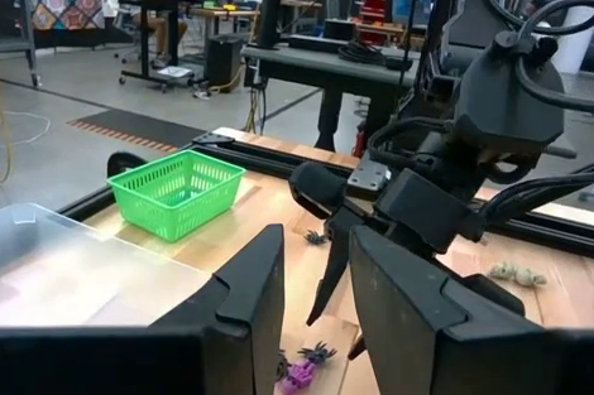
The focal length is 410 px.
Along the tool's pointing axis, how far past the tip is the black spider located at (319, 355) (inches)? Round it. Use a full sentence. The approach depth from the fingertips to the black spider located at (319, 355) is about 7 in.
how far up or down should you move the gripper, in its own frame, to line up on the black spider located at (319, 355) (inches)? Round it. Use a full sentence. In the eye-in-hand camera, the up/down gap between the gripper's aim and the black spider located at (319, 355) is 9 in down.
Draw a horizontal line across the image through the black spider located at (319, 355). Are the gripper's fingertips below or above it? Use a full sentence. In the image, the gripper's fingertips are above the black spider located at (319, 355).
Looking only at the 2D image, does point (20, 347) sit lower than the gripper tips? Yes.
